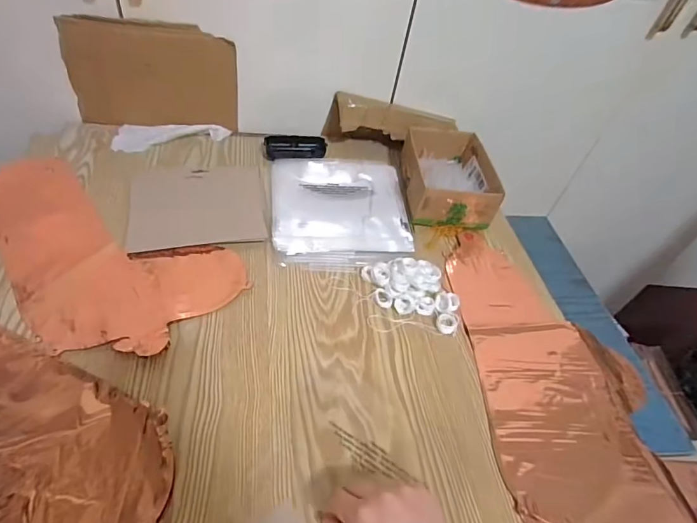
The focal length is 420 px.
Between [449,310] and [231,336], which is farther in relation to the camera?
[449,310]

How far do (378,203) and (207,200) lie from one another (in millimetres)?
274

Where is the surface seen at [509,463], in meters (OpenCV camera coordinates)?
(0.163, 0.208, 0.457)

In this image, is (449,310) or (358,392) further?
(449,310)

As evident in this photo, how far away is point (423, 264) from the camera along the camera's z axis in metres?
0.596

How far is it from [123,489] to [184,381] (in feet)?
0.378

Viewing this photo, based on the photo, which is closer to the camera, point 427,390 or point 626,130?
point 427,390

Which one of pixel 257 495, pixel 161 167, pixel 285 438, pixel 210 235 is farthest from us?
pixel 161 167

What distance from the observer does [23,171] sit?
635 millimetres

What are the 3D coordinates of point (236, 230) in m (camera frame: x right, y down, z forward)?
(-0.170, -0.048, 0.622)

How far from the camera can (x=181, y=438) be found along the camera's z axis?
0.412 metres

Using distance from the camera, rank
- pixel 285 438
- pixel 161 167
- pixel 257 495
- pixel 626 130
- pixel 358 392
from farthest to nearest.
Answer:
pixel 626 130
pixel 161 167
pixel 358 392
pixel 285 438
pixel 257 495

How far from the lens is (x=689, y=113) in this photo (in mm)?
1186

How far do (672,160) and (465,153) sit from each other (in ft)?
2.685

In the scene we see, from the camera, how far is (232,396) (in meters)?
0.452

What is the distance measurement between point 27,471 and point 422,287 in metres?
0.478

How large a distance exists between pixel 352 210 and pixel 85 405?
44.9cm

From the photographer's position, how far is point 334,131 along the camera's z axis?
83.6cm

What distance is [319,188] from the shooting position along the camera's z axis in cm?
70.4

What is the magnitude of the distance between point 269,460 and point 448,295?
0.307m

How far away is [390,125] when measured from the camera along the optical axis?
0.798 m

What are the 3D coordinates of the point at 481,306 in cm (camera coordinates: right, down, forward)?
(17.3, 6.0, 58.5)

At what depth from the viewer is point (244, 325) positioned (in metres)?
0.514
